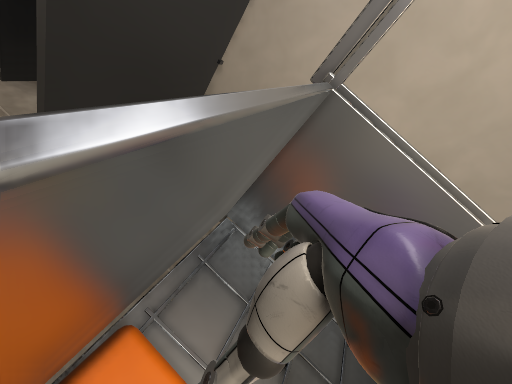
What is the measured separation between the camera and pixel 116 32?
1101 mm

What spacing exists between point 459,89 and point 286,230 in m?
1.939

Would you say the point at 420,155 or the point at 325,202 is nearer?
the point at 325,202

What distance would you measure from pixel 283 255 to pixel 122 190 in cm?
6.7

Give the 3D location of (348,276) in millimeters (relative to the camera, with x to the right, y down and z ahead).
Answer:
(26, 24, 65)

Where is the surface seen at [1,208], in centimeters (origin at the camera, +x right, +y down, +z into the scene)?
(-5.4, 0.4, 4.9)

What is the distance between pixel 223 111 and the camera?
0.117 m

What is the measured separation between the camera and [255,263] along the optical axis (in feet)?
2.018

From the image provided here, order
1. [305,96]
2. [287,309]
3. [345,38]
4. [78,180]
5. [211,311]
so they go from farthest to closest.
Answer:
1. [211,311]
2. [345,38]
3. [305,96]
4. [287,309]
5. [78,180]

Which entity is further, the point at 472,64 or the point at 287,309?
the point at 472,64

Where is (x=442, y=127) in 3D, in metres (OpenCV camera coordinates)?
(1.271, -0.440, 1.575)

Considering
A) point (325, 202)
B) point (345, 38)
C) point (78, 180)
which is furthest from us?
point (345, 38)

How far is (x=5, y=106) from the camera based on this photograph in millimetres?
1083

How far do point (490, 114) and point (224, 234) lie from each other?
73.37 inches

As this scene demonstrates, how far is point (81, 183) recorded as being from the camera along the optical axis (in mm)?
64

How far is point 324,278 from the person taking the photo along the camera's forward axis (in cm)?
7.6

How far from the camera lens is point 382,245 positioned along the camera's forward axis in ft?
0.209

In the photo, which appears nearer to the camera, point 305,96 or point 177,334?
point 305,96

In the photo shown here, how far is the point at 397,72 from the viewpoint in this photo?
5.104 feet

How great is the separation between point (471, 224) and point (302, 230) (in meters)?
0.483

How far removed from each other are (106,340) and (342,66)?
1.889 ft

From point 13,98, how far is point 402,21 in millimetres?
2211

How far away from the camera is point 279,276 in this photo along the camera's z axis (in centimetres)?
8.8
